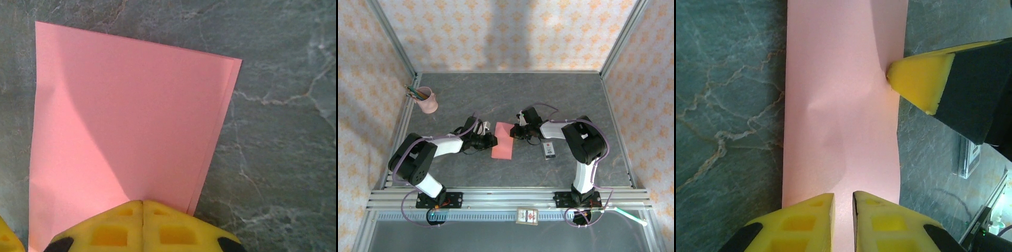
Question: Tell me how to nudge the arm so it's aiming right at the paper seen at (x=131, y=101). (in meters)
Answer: left 0.006 and up 0.040

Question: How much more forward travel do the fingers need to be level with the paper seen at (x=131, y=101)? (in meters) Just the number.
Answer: 0.017

